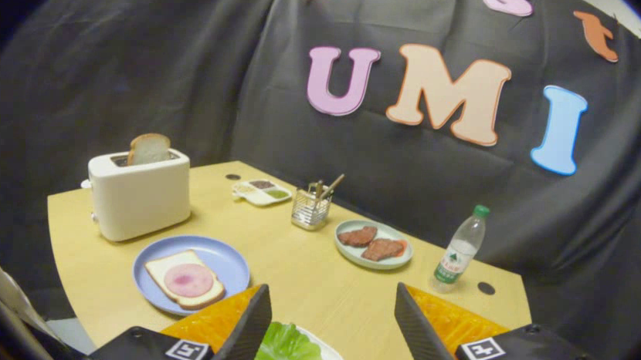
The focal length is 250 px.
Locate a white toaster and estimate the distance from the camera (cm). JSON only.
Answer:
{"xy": [140, 196], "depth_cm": 39.0}

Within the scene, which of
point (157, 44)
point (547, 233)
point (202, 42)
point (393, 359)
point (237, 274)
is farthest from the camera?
point (202, 42)

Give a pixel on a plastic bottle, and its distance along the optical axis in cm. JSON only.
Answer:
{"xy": [460, 249], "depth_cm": 41.1}

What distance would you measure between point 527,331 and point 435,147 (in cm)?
74.1

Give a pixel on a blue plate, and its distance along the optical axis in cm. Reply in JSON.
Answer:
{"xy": [222, 259], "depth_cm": 42.9}

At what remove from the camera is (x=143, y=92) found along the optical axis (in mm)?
666

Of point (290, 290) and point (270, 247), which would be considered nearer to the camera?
point (290, 290)

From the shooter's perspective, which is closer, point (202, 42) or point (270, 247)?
point (270, 247)

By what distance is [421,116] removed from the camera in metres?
0.723

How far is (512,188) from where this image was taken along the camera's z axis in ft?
1.965

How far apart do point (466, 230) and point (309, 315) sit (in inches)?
13.13

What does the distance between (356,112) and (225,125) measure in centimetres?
57.4

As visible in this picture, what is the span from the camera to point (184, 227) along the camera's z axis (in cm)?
51.7

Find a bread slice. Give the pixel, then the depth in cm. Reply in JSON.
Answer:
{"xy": [163, 264], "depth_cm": 34.8}

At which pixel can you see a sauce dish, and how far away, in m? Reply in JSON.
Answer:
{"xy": [261, 192], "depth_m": 0.767}

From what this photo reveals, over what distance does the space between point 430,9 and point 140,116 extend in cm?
107.1

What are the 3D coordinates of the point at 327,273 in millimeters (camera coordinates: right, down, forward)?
(12, 217, 481)

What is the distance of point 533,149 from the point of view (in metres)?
0.546

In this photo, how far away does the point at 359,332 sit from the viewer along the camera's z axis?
0.335 meters

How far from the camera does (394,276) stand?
19.52 inches

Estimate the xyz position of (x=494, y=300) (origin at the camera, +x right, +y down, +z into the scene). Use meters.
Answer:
(0.394, 0.315, 0.414)

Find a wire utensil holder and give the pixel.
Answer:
(310, 208)

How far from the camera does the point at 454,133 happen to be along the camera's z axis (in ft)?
2.221
